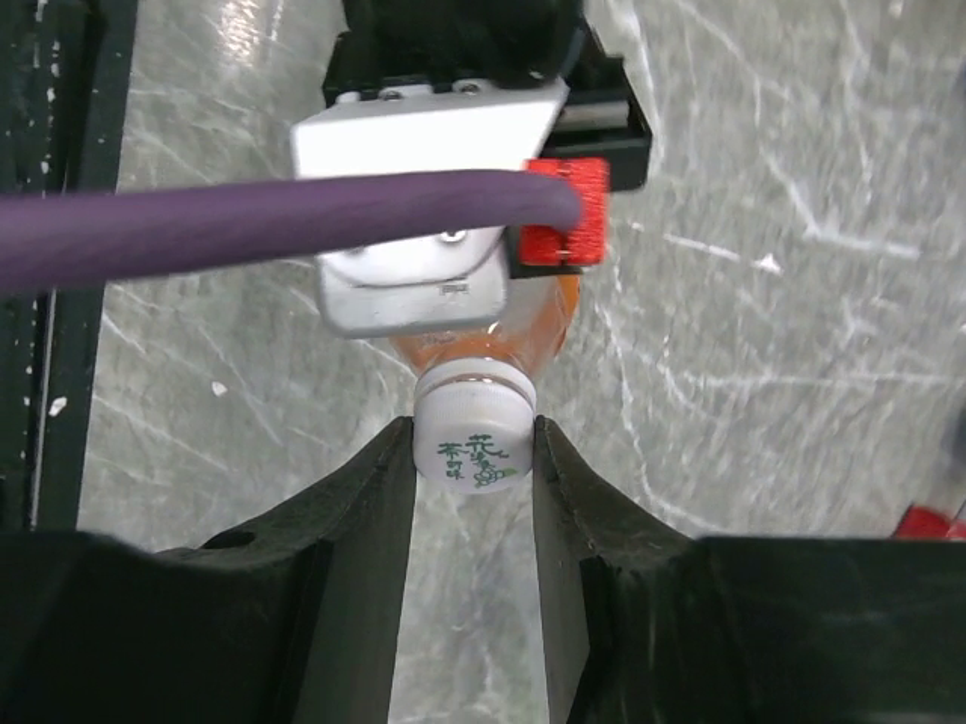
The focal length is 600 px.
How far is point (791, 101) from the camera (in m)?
0.388
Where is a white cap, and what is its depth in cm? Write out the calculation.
Pixel: (474, 414)
Endpoints: (474, 358), (474, 492)
Size in pixels = 492 - 358 = 134 px
Actual size ≈ 3.3 cm
Depth = focal length × actual size / size in pixels = 600 × 3.3 / 134 = 14.8 cm
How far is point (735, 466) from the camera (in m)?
0.473
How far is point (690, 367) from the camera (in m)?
0.437
